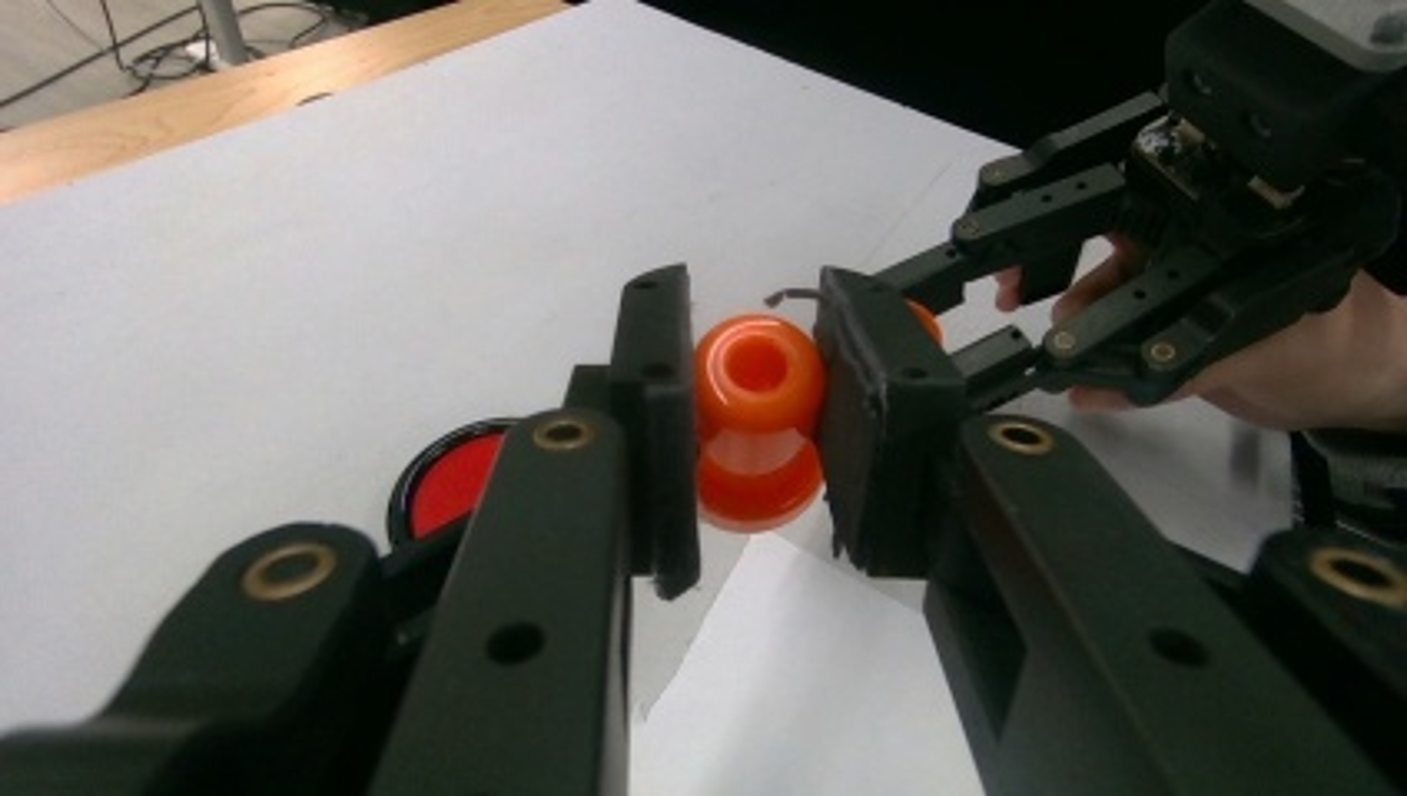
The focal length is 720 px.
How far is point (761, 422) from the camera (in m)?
0.101
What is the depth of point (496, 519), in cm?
6.3
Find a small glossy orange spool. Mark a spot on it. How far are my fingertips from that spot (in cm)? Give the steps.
Where the fingertips would meet: at (735, 367), depth ≈ 10.8 cm
Small glossy orange spool: at (758, 373), depth ≈ 10.6 cm
Ahead = object depth - fingertip depth = 10.6 - 10.8 = -0.2 cm
Right of the fingertips ≈ 0.3 cm
Down from the fingertips ≈ 0.1 cm
Distance = √(ahead² + right² + down²) = √((-0.2)² + 0.3² + 0.1²) = 0.4 cm
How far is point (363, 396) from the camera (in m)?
0.253
